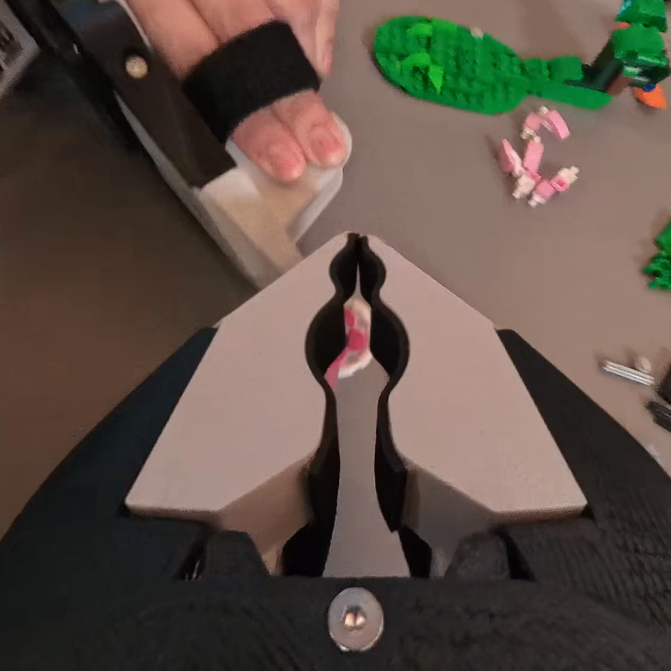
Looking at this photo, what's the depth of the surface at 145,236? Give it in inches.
approx. 8.3 inches
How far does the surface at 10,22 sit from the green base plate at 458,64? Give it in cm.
approx. 20.9 centimeters
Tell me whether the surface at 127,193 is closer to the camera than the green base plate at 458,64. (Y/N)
Y
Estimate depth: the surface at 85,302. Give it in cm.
approx. 19.9 centimeters
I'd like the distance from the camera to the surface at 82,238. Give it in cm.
approx. 20.7 centimeters
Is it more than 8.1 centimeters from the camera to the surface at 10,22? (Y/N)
Y
